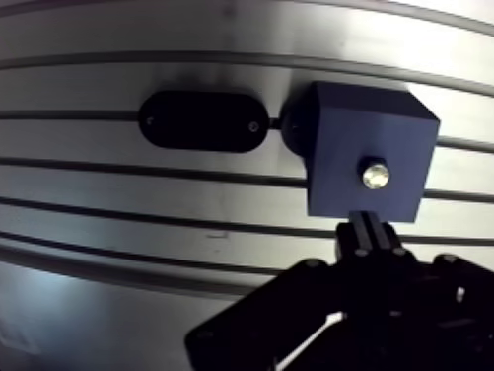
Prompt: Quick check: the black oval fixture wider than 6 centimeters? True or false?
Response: false

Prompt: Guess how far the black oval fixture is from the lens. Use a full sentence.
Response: From the viewpoint of this photo, the black oval fixture is 27.7 centimeters away.

